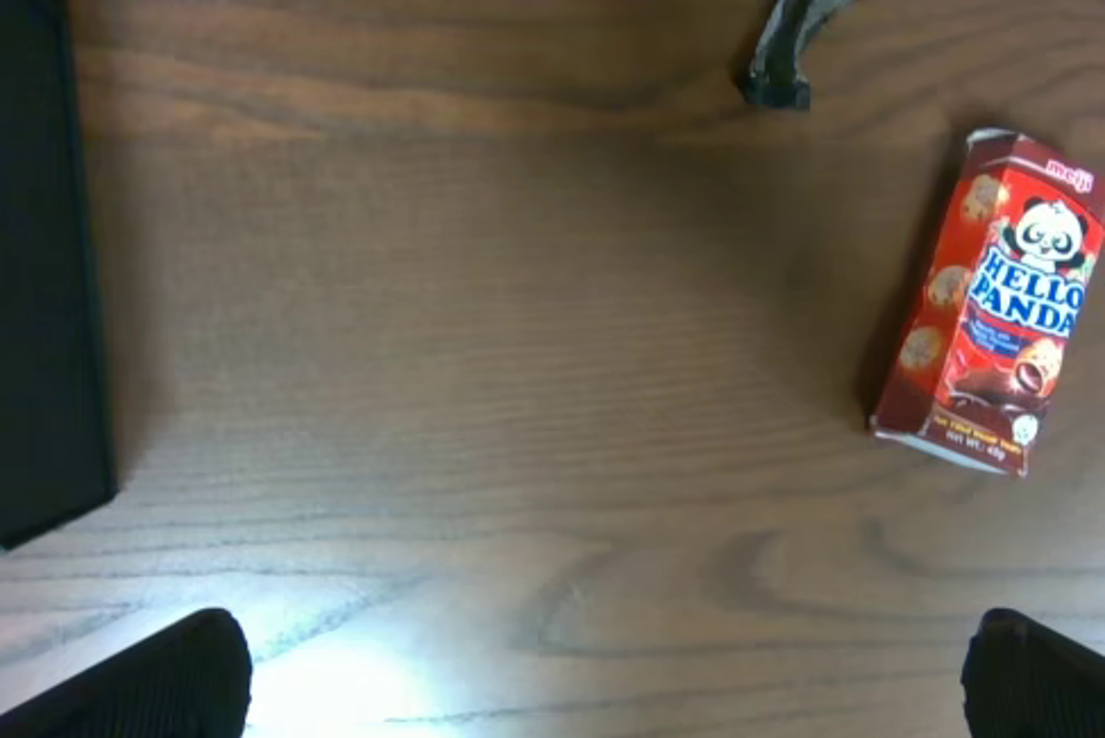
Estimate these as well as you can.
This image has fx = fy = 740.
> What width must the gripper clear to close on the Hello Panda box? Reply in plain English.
Around 2.6 inches across.
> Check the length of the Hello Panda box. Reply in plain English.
Around 5.7 inches long.
